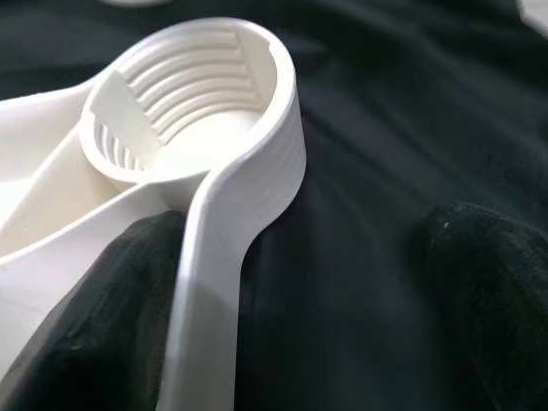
Where along the depth axis is point column 495, row 143, counting from the camera? (in centimeters)
Point column 495, row 143 is at a depth of 11.2 cm.
Which one is deeper in the image, point column 155, row 324 or point column 398, row 18?
Looking at point column 398, row 18 and point column 155, row 324, the one further back is point column 398, row 18.
How do point column 315, row 15 and point column 164, row 313 compare, which is closer to the camera?
Weighing point column 315, row 15 against point column 164, row 313 for camera distance, the nearer is point column 164, row 313.
What's the range from the camera to point column 537, row 188? (in centimeters)
In this image, the depth of point column 537, row 188 is roughly 10.4 cm.
